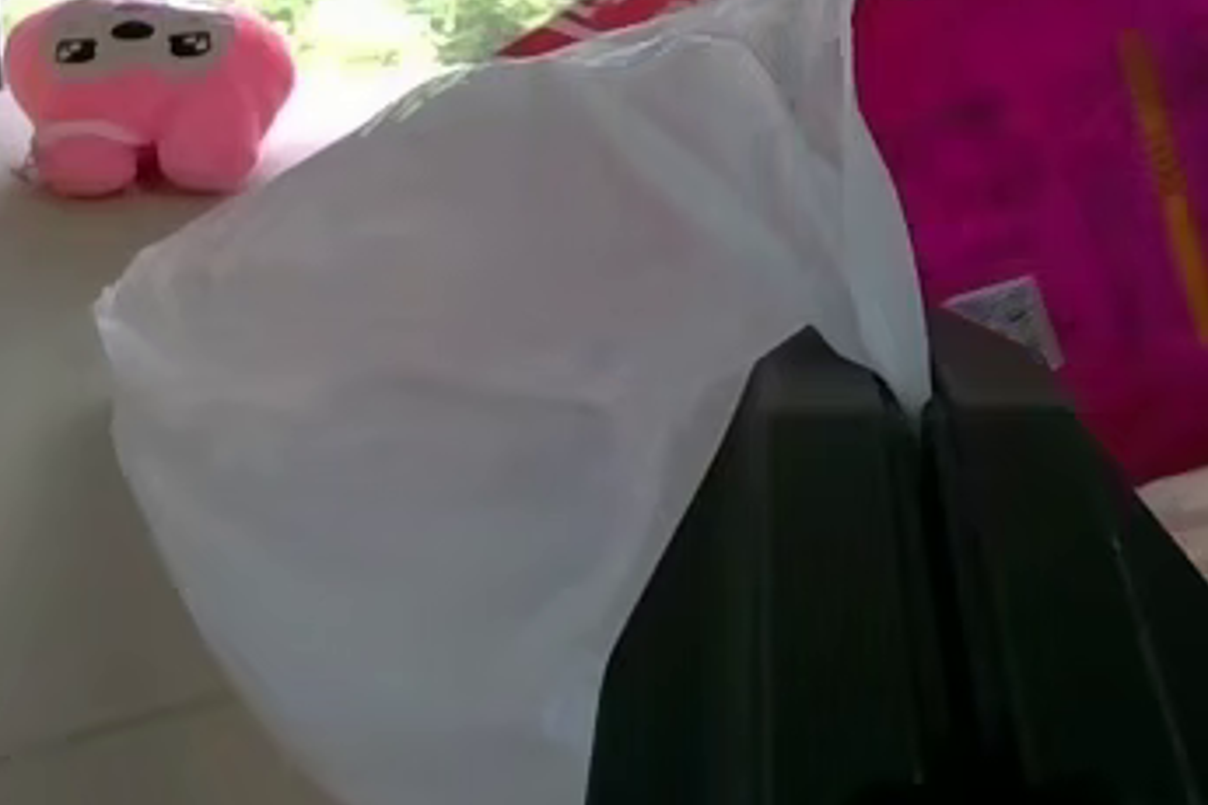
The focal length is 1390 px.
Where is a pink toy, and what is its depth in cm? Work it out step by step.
Location: (166, 85)
Edges: (16, 95), (289, 87)
Size in pixels = sqrt((289 - 16)^2 + (95 - 87)^2) = 273 px
Actual size ≈ 9.6 cm
Depth = focal length * actual size / size in pixels = 1390 * 9.6 / 273 = 48.9 cm
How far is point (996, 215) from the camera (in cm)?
13.7
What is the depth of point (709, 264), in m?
0.110
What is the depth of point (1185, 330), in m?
0.135
